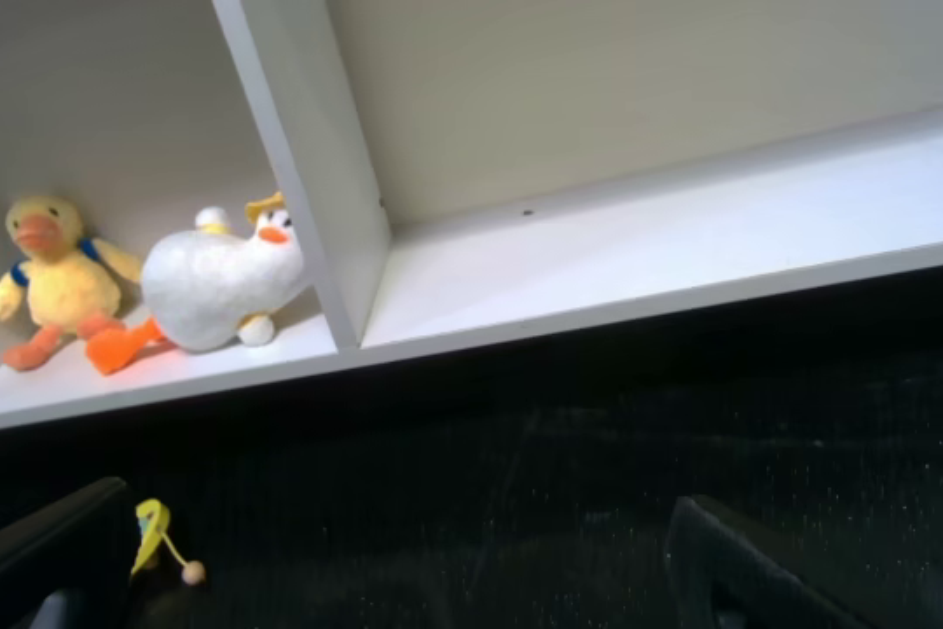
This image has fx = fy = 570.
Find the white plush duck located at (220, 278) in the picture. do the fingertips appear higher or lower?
lower
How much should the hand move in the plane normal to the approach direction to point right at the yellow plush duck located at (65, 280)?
left by 26.7 cm; down by 10.4 cm
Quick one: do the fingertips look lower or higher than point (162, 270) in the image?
lower
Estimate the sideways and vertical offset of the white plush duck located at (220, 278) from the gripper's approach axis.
left by 11.7 cm; down by 6.6 cm
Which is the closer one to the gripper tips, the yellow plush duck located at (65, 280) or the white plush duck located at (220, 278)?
the white plush duck
